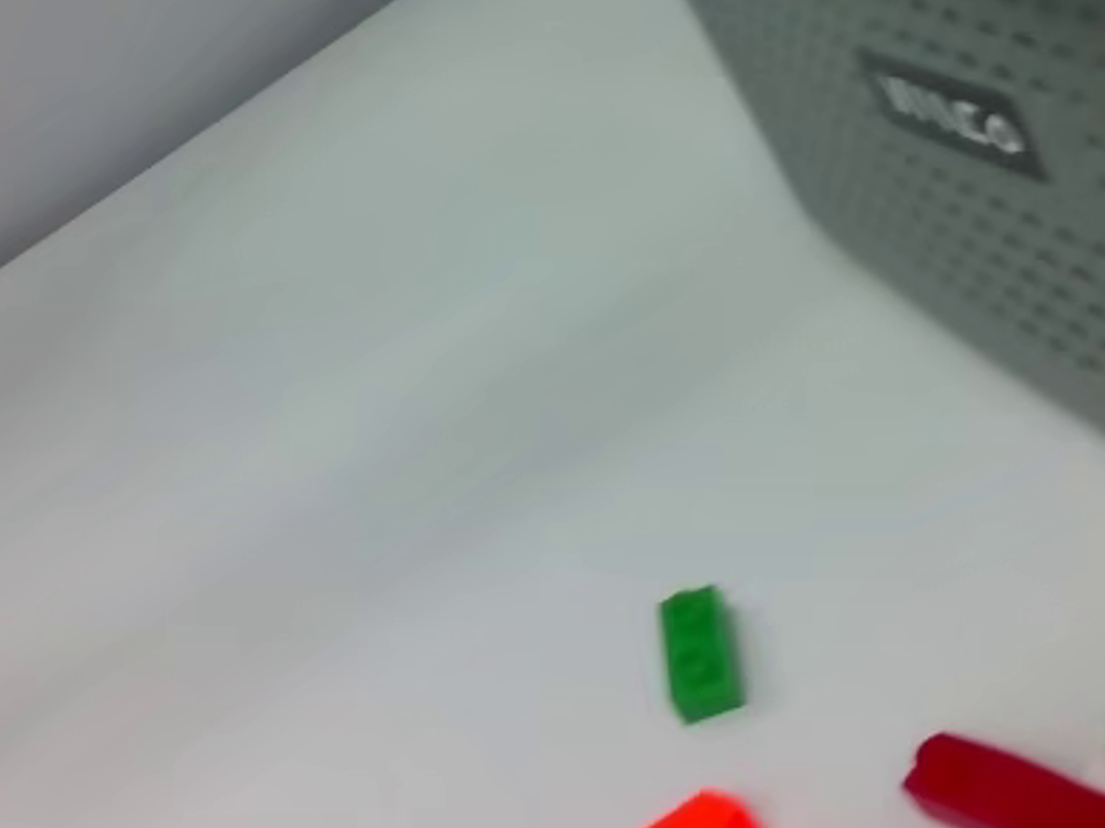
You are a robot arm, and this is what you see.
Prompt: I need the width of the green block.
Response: 1.7 cm

